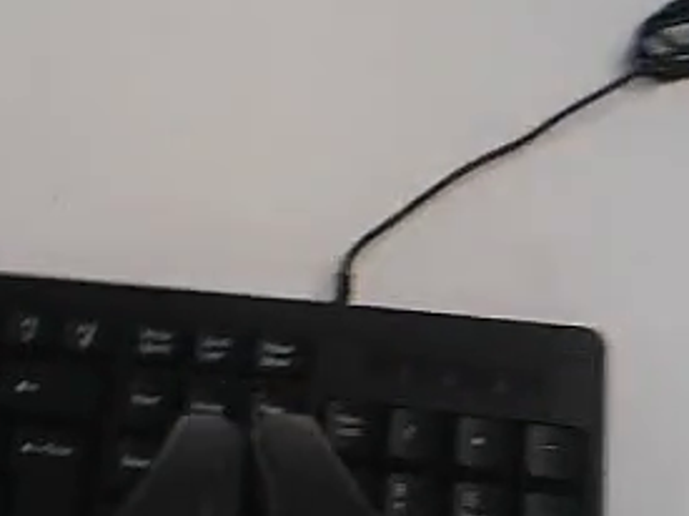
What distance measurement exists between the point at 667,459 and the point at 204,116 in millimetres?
193

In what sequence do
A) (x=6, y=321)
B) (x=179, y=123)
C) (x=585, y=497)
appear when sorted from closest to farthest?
(x=585, y=497) < (x=6, y=321) < (x=179, y=123)

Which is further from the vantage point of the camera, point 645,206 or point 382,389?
point 645,206

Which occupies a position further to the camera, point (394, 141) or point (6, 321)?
point (394, 141)

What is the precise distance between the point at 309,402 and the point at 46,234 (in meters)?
0.121

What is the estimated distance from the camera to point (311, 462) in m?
0.105

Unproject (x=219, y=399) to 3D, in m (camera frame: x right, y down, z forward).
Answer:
(-0.038, 0.043, 0.372)

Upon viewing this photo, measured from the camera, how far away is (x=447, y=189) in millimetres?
422

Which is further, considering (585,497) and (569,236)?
(569,236)

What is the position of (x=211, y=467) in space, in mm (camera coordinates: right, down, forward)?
(-11, 17, 102)

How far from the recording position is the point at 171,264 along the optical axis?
1.375 feet

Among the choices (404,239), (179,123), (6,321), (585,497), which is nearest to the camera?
(585,497)

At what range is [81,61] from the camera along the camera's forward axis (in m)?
0.458

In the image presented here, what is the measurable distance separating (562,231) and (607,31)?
0.080m

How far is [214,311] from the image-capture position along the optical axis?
0.385 meters

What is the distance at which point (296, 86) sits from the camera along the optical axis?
44.4 cm

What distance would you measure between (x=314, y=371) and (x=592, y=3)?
174 mm

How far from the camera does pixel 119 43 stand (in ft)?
1.507

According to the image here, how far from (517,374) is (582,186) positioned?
0.080m

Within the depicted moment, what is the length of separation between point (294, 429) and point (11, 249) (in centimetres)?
33.6

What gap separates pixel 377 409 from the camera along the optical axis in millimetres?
368

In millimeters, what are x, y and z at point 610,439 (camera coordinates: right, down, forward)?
(79, 54, 383)

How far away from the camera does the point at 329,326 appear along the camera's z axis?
38.1 cm
